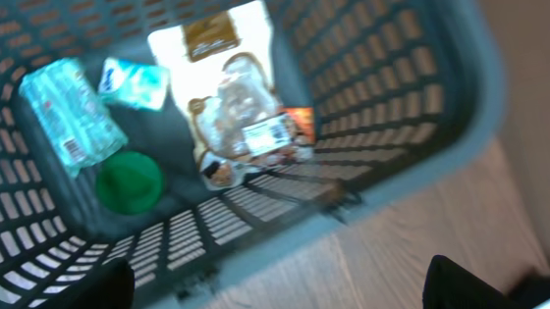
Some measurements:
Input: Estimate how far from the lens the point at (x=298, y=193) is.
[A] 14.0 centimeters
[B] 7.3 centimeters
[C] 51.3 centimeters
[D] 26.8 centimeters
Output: D
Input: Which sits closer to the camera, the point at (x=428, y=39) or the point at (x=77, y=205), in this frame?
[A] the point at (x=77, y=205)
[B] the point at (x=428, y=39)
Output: B
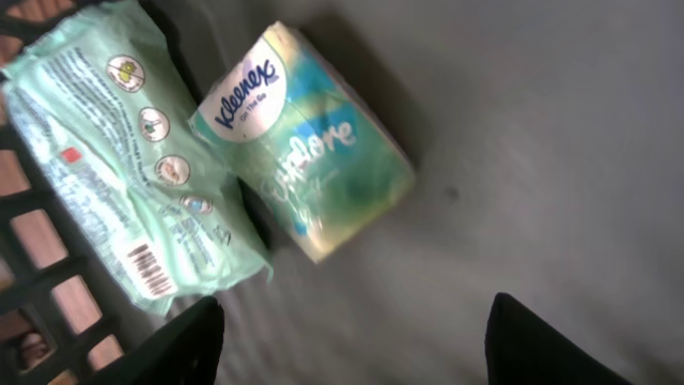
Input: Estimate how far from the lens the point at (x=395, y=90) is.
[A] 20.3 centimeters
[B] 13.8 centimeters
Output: B
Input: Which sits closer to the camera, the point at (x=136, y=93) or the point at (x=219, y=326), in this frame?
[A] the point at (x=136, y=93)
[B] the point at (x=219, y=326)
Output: B
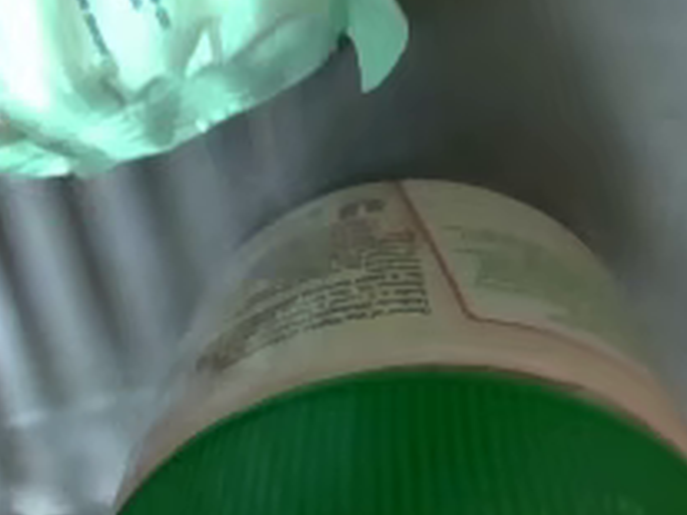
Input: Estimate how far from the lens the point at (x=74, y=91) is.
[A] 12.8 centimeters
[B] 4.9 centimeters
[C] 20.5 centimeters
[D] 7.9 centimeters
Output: A
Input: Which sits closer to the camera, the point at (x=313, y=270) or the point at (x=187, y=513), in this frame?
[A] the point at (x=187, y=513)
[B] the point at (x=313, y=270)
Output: A
